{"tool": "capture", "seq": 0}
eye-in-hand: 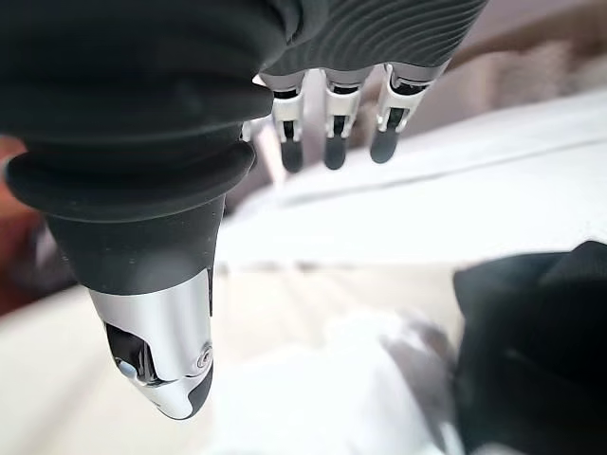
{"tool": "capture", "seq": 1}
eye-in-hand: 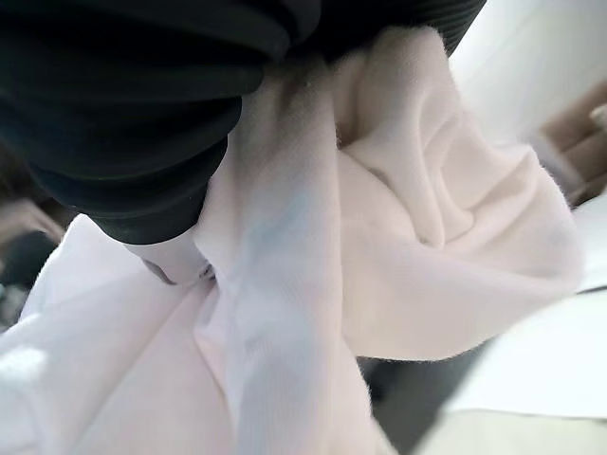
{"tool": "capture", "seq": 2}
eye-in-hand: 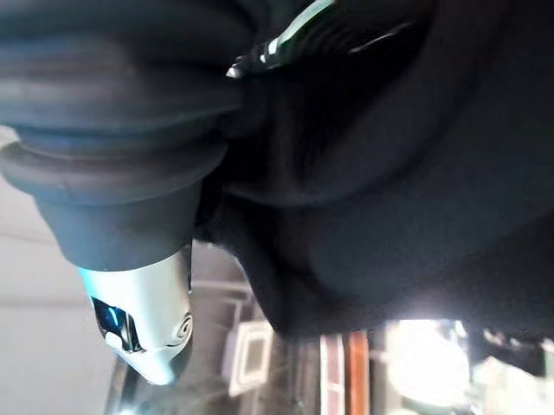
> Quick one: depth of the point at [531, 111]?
~5.5 centimetres.
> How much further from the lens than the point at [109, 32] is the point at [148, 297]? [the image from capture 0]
~2.8 centimetres.
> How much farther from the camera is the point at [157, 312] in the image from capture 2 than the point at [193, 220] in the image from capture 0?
2.9 centimetres.
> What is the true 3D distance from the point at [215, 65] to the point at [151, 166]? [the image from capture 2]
~3.0 centimetres.
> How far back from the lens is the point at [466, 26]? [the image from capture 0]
~8.6 centimetres.
